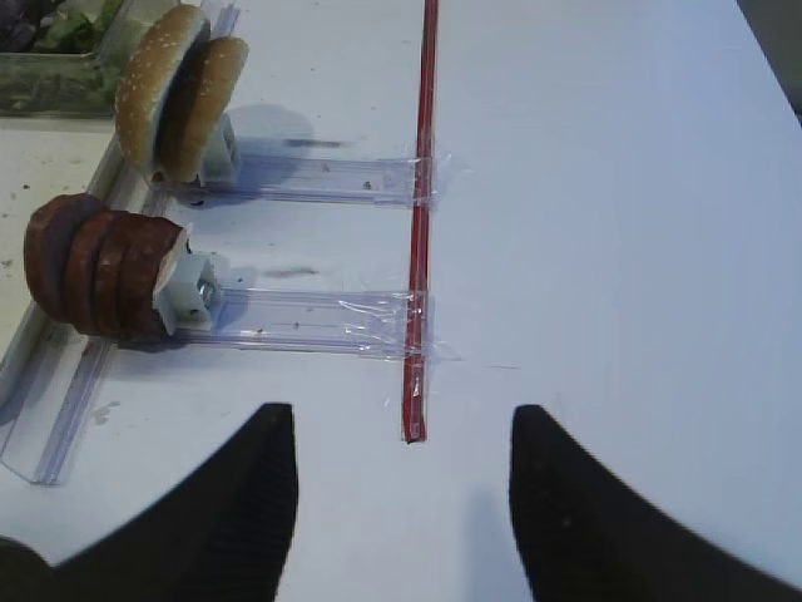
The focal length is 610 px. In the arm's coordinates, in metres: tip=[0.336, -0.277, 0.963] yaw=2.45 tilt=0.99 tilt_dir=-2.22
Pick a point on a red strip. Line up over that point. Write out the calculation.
Red strip: pixel (420, 225)
Spot straight below the gripper: (427, 594)
Error right in the picture ≈ 0.001 m
Error up in the picture ≈ 0.206 m
Picture right, in the arm's axes = (cos(yaw), sin(yaw)) = (cos(2.45), sin(2.45)) = (-0.770, 0.638)
Picture up, in the arm's axes = (-sin(yaw), cos(yaw)) = (-0.638, -0.770)
Move = error right × picture right + error up × picture up = 0.001 × (-0.770, 0.638) + 0.206 × (-0.638, -0.770) = (-0.132, -0.158) m
New position = tip + move = (0.336, -0.277) + (-0.132, -0.158) = (0.204, -0.435) m
Distance to move = √((-0.132)² + (-0.158)²) = 0.206 m
Lined up to begin with (within 0.02 m)? 0.206 ≥ 0.02, so no
